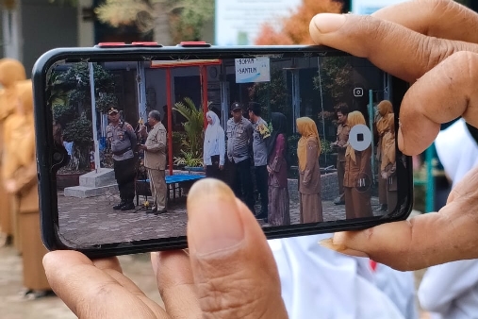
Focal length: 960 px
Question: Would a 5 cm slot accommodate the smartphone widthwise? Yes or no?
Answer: no

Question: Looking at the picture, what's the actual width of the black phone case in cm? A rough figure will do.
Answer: about 9 cm

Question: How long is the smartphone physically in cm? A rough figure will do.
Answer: about 16 cm

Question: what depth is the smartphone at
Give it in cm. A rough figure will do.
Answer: about 43 cm

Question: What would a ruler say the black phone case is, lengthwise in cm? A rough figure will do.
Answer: about 16 cm

